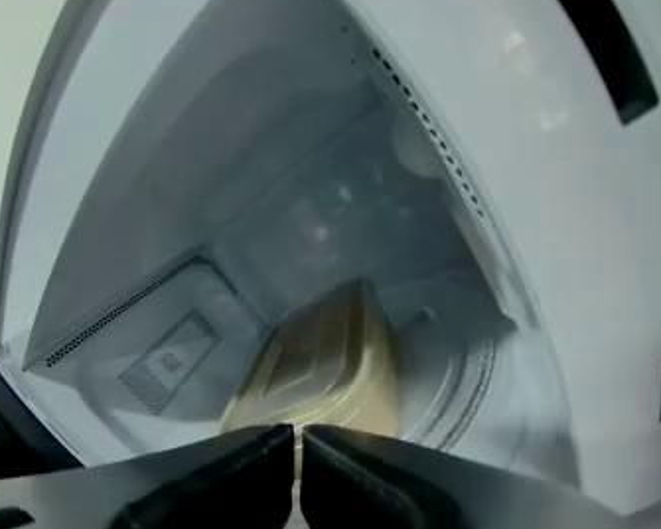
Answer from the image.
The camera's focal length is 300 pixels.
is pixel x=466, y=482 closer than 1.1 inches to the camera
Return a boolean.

False

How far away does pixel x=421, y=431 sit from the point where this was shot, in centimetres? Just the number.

14.4

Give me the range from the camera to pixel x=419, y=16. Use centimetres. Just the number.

3.8

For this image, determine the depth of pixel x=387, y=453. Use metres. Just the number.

0.077

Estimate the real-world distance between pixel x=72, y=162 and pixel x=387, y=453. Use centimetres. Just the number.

11.9

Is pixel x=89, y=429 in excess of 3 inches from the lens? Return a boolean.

True

